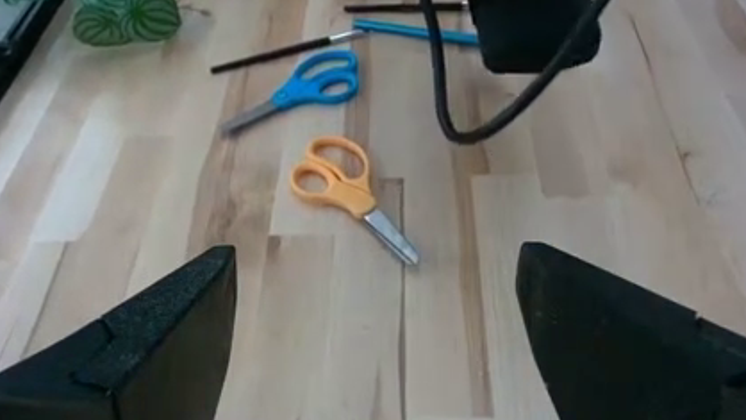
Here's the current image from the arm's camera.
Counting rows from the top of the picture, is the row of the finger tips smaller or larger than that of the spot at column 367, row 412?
The row number is smaller for the finger tips.

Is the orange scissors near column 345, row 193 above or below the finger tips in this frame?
In the frame, the orange scissors near column 345, row 193 is above the finger tips.

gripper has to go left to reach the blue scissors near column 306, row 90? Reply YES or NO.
YES

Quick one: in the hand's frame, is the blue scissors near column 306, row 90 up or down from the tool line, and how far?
The TCP, moving up or down in the tool frame to center on the blue scissors near column 306, row 90, needs to go 1.7 inches down.

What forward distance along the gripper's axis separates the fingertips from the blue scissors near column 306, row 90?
The axial distance from the jaws to the blue scissors near column 306, row 90 is 13.7 inches.

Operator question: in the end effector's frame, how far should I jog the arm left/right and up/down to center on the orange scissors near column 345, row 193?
To center the orange scissors near column 345, row 193 on the tool axis, the gripper moves 0.1 inches right and 3.6 inches down.

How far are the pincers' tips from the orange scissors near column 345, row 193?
Distance from the claw tips to the orange scissors near column 345, row 193 is estimated at 10.6 inches.

